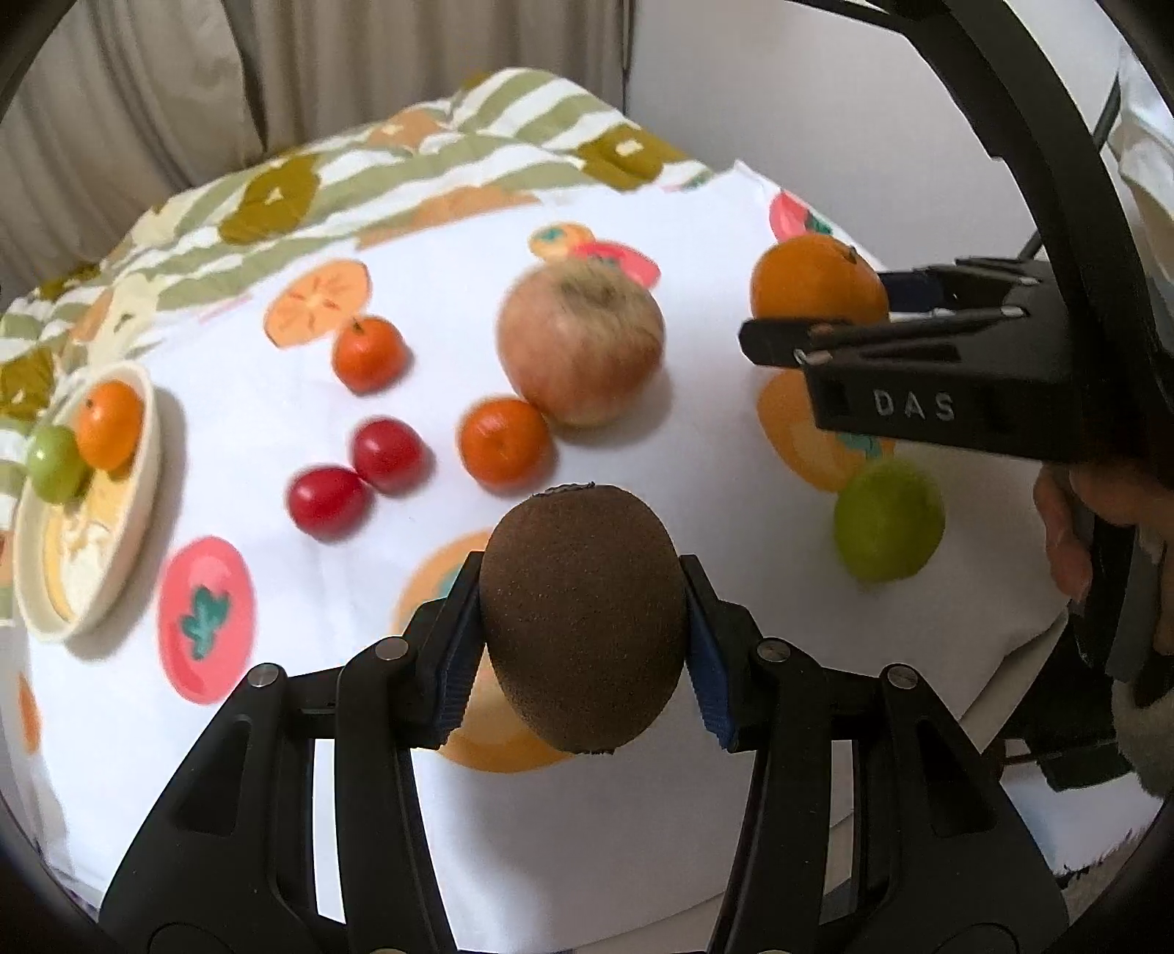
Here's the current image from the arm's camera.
> Would choosing the apple be an error if the request was for whichever of the apple and the green fruit seen at [888, 522] is further left in the image?
no
> If the image is cropped to the columns between its left edge and the green fruit seen at [888, 522]'s center, is the kiwi's center inside the crop?
yes
> Which is safer from a crop that removes the bottom part of the photo, the apple or the green fruit seen at [888, 522]?
the apple
> Suppose the image is a map with north at the top. Is the apple north of the green fruit seen at [888, 522]?
yes
> If the apple and the kiwi were towed in a line straight toward the camera, would the apple be in front?
no
